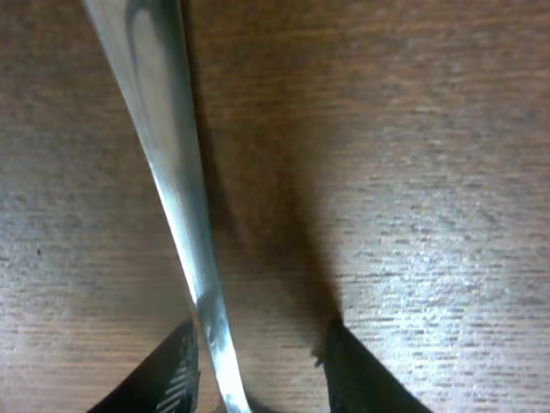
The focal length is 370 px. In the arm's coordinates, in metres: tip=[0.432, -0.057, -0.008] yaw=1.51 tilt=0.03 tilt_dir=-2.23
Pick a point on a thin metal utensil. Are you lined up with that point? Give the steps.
Thin metal utensil: pixel (139, 26)
Where the gripper would land: (258, 338)
Offset right in the image ≈ -0.021 m
Offset up in the image ≈ 0.073 m
Image right, in the arm's axes = (cos(yaw), sin(yaw)) = (cos(1.51), sin(1.51)) = (0.061, 0.998)
Image up, in the arm's axes = (-sin(yaw), cos(yaw)) = (-0.998, 0.061)
Move = offset right * image right + offset up * image up = -0.021 * (0.061, 0.998) + 0.073 * (-0.998, 0.061) = (-0.074, -0.017) m
Goal = tip + move = (0.432, -0.057) + (-0.074, -0.017) = (0.358, -0.074) m
Length of the move = sqrt((-0.074)^2 + (-0.017)^2) = 0.076 m
Lined up (within 0.02 m)? 0.076 >= 0.02, so no
